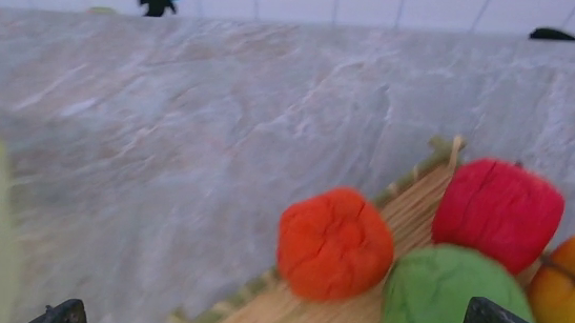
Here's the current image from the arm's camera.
If the photo is rotated 180 degrees, on which side of the yellow-orange fruit at column 570, row 286 does the green fruit at column 444, row 313 appear, right or left? -> right
After mirroring the image left-to-right, which would appear higher, the yellow-orange fruit at column 570, row 286 or the red fruit at column 496, row 212? -> the red fruit
If a strip of tape covers one side edge of the picture far enough to hide the yellow-orange fruit at column 570, row 286 but not the green fruit at column 444, row 313, which edge is it on: left or right? -> right
To push the orange-red fruit at column 333, row 243 toward the red fruit at column 496, row 212, which side of the orange-red fruit at column 333, row 243 does my hand go on, right or left, from the camera's view? -> left
Is a small rightward camera yaw a good way to centre the red fruit at column 496, row 212? -> yes
